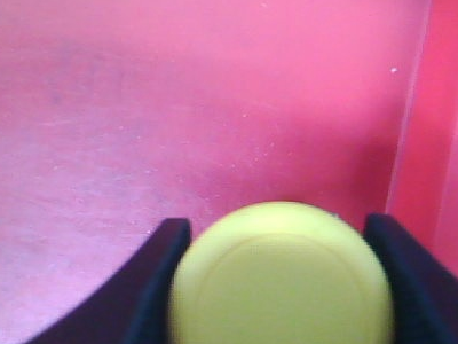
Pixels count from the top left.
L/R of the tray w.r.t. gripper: Left
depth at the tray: 0.206 m
